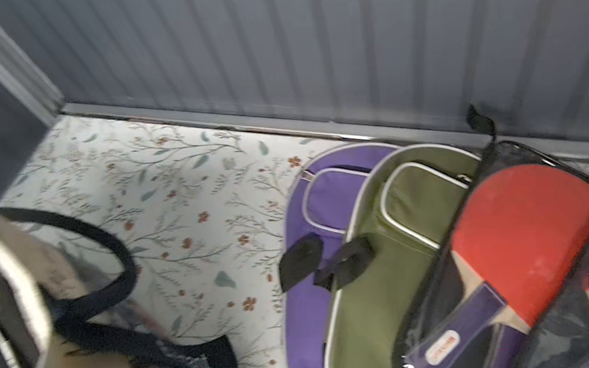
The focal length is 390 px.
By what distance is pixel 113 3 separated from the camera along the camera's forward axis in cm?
53.1

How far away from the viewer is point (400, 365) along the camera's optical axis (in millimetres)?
331

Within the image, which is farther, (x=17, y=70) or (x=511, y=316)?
(x=17, y=70)

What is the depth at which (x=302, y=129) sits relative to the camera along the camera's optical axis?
1.909ft

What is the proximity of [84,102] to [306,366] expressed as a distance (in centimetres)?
64.3

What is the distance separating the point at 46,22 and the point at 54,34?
2.1 cm

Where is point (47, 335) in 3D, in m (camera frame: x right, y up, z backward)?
(-0.135, -0.078, -0.212)

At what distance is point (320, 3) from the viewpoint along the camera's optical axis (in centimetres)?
43.8

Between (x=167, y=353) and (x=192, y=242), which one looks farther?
(x=192, y=242)

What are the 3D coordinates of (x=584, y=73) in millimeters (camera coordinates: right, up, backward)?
(301, 106, -408)

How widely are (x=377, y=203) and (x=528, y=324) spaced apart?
0.580 ft

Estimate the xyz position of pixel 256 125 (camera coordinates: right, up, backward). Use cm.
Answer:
(-5.9, 8.4, -61.1)

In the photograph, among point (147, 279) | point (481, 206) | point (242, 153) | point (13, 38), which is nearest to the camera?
point (481, 206)

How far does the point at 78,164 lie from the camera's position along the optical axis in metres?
0.66

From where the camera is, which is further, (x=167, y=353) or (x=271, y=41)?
(x=271, y=41)

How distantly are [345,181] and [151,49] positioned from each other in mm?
341

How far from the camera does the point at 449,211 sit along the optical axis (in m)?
0.41

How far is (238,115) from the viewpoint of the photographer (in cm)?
63.5

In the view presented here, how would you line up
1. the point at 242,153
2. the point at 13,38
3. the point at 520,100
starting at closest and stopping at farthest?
the point at 520,100 < the point at 242,153 < the point at 13,38

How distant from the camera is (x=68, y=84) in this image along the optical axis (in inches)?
28.64

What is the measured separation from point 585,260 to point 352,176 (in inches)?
9.60

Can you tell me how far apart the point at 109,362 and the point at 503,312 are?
1.065 ft

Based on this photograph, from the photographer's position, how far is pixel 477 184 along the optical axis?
40.5 cm
